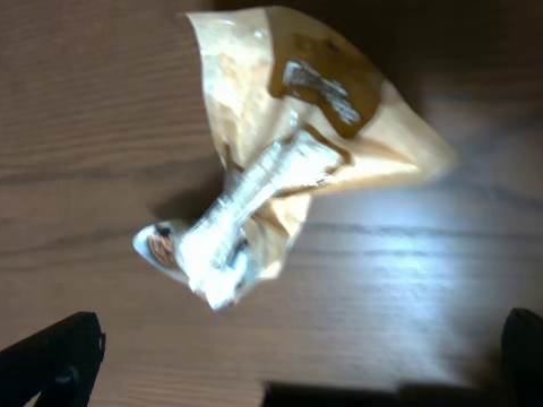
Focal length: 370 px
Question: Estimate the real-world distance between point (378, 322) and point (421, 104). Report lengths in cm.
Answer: Looks like 15.1 cm.

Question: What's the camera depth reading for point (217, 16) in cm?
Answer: Approximately 18.8 cm.

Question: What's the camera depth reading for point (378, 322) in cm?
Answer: The camera is 26.0 cm from point (378, 322).

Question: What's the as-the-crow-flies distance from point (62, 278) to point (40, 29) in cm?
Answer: Just about 21.1 cm.

